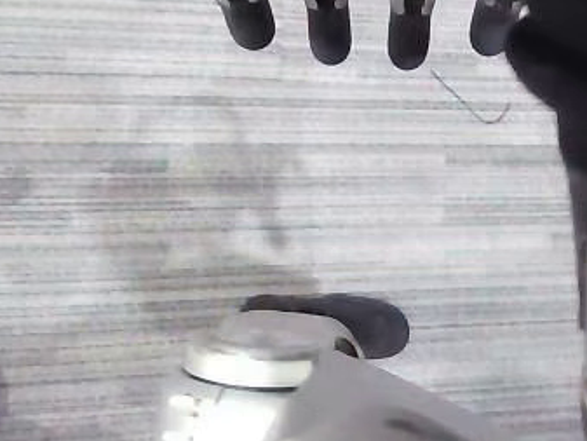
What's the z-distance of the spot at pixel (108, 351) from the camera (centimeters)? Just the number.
60
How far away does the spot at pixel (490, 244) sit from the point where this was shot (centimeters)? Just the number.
59
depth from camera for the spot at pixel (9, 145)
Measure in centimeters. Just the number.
61
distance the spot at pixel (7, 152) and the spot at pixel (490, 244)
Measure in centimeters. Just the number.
53
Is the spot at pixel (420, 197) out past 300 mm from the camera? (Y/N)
Y
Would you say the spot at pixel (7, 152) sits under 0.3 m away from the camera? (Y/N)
N
